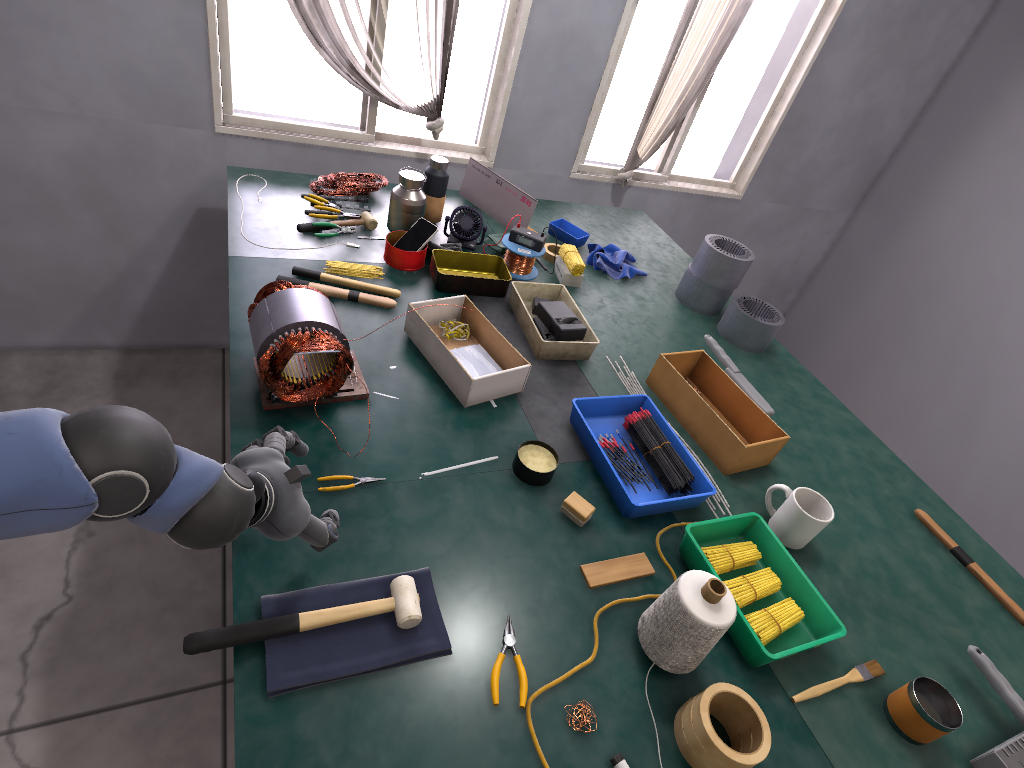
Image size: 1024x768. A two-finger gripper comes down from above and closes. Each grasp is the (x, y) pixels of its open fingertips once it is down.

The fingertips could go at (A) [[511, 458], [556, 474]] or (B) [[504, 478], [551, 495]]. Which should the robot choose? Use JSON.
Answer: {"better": "A", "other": "slips"}

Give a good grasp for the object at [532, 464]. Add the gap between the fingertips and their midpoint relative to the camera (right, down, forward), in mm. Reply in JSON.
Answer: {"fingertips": [[511, 457], [555, 476]], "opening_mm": 90, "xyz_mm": [40, 156, 1074]}

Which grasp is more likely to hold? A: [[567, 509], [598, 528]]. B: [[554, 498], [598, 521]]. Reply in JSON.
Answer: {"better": "B", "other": "finger_hits_object"}

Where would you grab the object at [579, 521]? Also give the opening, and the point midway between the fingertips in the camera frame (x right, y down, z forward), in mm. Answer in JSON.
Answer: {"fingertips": [[558, 497], [594, 525]], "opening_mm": 80, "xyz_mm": [114, 227, 1018]}

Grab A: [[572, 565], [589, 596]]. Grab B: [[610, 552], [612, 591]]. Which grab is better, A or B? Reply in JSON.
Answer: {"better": "B", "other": "slips"}

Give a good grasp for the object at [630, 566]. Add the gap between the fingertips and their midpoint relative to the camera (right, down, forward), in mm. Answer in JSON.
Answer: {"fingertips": [[605, 552], [630, 589]], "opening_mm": 72, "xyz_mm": [176, 311, 952]}

